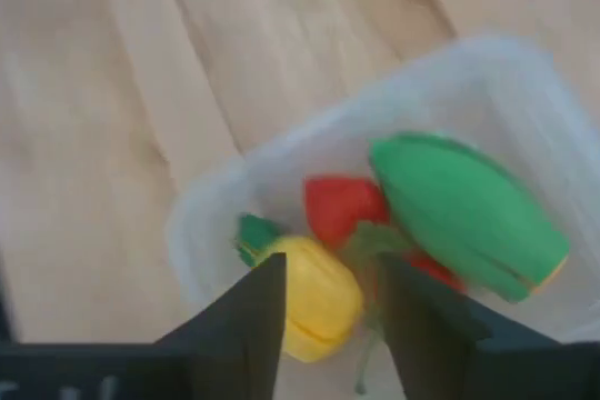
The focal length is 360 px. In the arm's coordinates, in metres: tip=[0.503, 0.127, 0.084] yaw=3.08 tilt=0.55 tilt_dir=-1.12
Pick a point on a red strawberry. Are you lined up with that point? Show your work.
Red strawberry: pixel (345, 206)
Going straight down, the gripper lands at: (359, 257)
Offset right in the picture: about -0.006 m
Offset up in the picture: about 0.023 m
Picture right, in the arm's axes = (cos(yaw), sin(yaw)) = (cos(3.08), sin(3.08)) = (-0.998, 0.062)
Picture up, in the arm's axes = (-sin(yaw), cos(yaw)) = (-0.062, -0.998)
Move = offset right * picture right + offset up * picture up = -0.006 * (-0.998, 0.062) + 0.023 * (-0.062, -0.998) = (0.005, -0.023) m
New position = tip + move = (0.503, 0.127) + (0.005, -0.023) = (0.508, 0.104) m
Length of the move = sqrt(0.005^2 + (-0.023)^2) = 0.024 m
Lined up (within 0.02 m)? 0.024 >= 0.02, so no
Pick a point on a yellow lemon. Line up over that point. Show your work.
Yellow lemon: pixel (310, 295)
Going straight down, the gripper lands at: (359, 257)
Offset right in the picture: about -0.019 m
Offset up in the picture: about -0.016 m
Picture right, in the arm's axes = (cos(yaw), sin(yaw)) = (cos(3.08), sin(3.08)) = (-0.998, 0.062)
Picture up, in the arm's axes = (-sin(yaw), cos(yaw)) = (-0.062, -0.998)
Move = offset right * picture right + offset up * picture up = -0.019 * (-0.998, 0.062) + (-0.016) * (-0.062, -0.998) = (0.020, 0.015) m
New position = tip + move = (0.503, 0.127) + (0.020, 0.015) = (0.523, 0.142) m
Length of the move = sqrt(0.020^2 + 0.015^2) = 0.025 m
Lined up before moving (within 0.02 m)? 0.025 >= 0.02, so no
